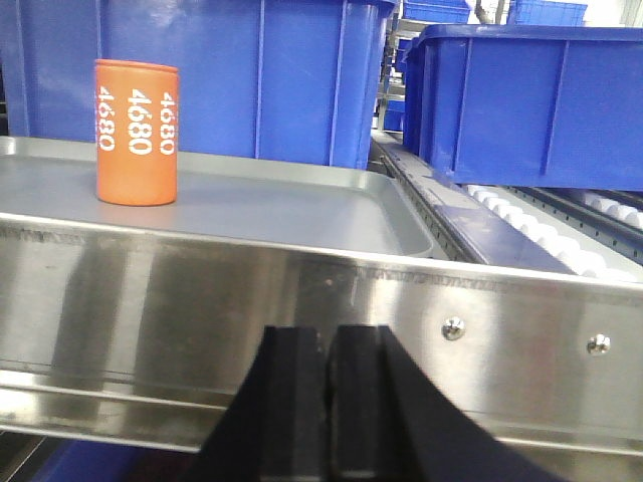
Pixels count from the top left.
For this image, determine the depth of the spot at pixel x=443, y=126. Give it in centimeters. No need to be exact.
57 cm.
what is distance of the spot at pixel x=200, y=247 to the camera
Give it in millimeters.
188 mm.
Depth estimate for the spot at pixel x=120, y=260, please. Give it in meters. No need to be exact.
0.20 m.
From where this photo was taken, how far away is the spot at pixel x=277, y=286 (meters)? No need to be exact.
0.20 m.
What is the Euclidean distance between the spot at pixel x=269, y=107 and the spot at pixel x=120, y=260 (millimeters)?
262 mm.
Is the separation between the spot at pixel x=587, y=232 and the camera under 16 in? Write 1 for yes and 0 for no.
0
